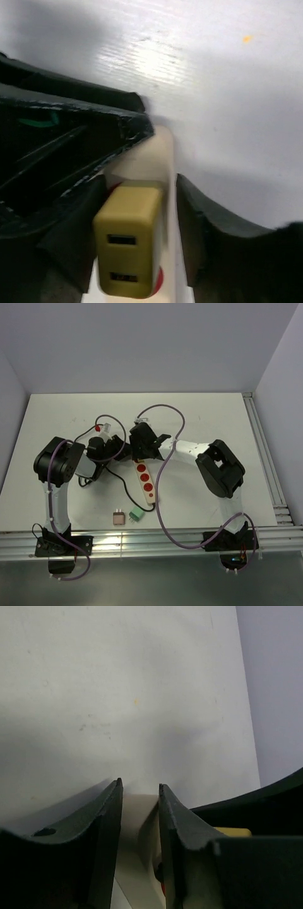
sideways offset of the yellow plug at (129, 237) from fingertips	left by 0.003 m
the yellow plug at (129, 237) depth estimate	0.113 m
